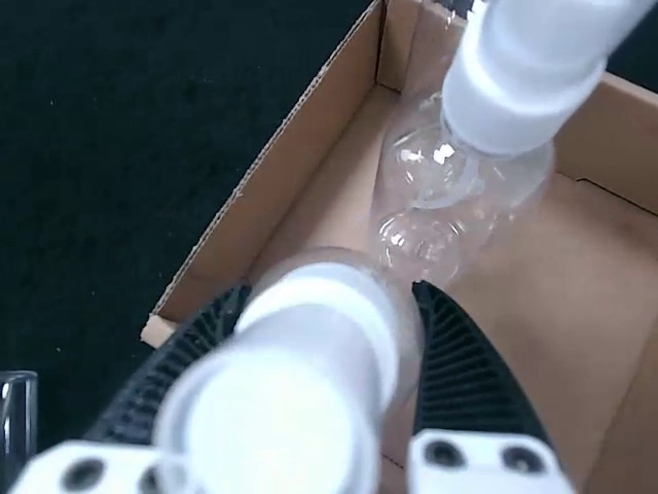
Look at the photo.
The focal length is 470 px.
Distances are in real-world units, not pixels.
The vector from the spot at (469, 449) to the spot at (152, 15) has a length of twenty-three centimetres.
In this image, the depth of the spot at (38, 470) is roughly seven centimetres.
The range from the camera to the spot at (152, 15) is twenty-three centimetres.
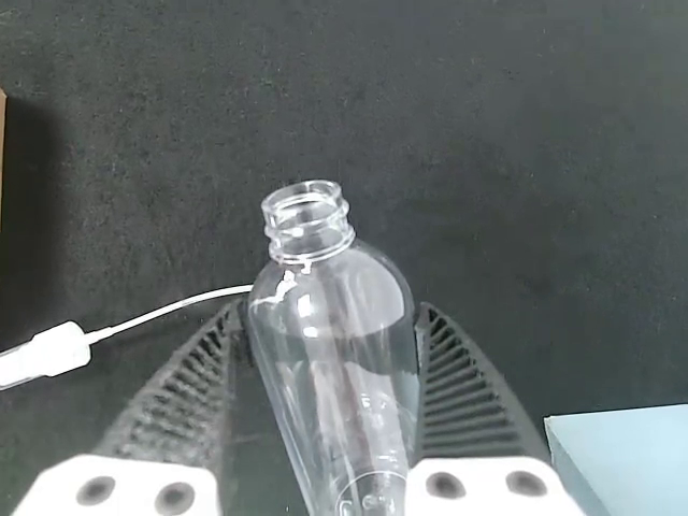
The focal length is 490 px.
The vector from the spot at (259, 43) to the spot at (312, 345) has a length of twenty-three centimetres.
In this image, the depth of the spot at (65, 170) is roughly twenty-seven centimetres.
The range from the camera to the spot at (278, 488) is twenty-four centimetres.
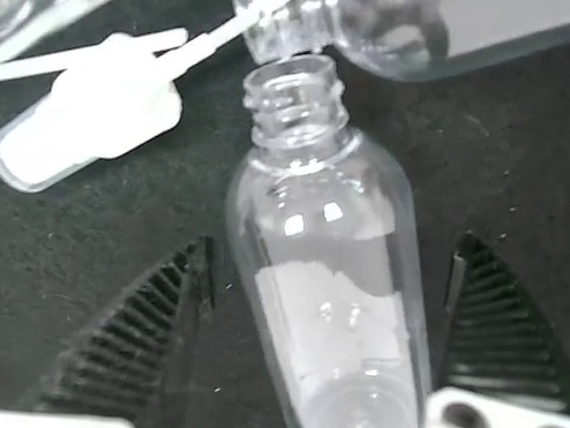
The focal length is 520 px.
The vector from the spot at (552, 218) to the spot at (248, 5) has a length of ten centimetres.
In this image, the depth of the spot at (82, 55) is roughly eleven centimetres.
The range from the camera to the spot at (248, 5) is eleven centimetres.
